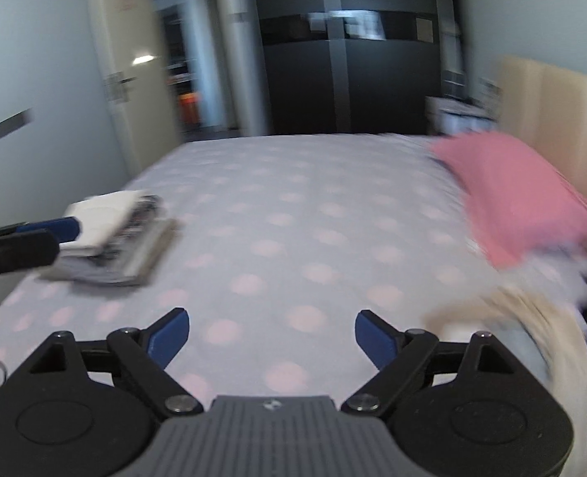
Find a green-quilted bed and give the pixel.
can't see any green-quilted bed
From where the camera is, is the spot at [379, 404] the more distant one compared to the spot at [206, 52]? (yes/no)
no
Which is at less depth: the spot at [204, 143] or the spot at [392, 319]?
the spot at [392, 319]
